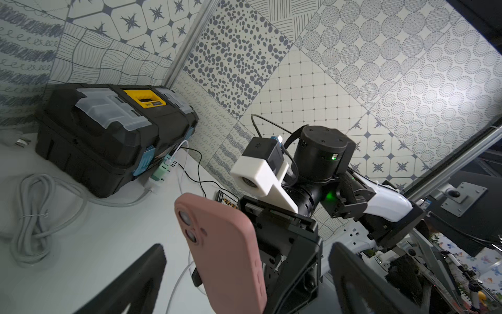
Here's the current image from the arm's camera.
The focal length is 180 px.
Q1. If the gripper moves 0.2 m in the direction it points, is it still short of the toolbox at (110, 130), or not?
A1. Yep.

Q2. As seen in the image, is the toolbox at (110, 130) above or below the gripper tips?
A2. Above.

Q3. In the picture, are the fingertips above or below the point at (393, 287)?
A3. Above.

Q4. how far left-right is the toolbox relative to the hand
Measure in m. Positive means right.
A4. -0.281

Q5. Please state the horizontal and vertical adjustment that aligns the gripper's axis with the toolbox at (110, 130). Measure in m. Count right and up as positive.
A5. [-0.281, -0.036]

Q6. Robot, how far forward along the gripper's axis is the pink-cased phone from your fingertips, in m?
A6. 0.021

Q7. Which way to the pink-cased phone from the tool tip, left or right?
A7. left

